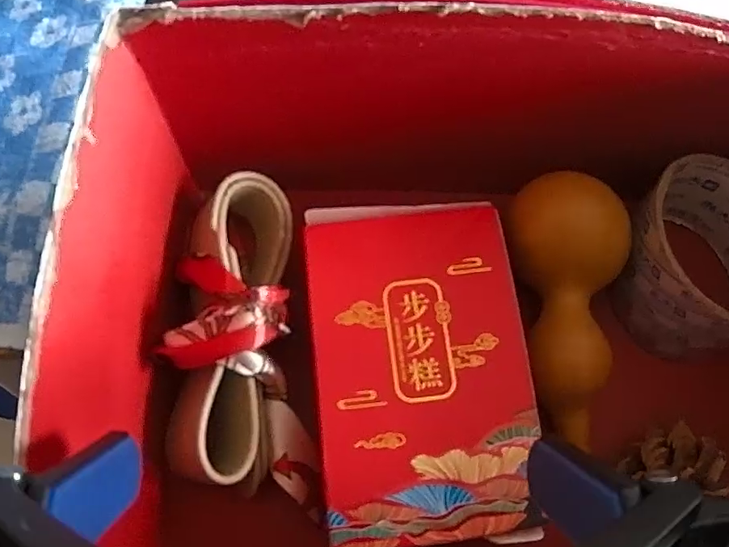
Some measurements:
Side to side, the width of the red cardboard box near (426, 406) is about 7.9 cm.
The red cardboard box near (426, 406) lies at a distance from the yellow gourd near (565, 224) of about 9.3 cm.
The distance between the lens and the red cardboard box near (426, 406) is 21.1 cm.
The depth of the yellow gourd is 22.9 cm.
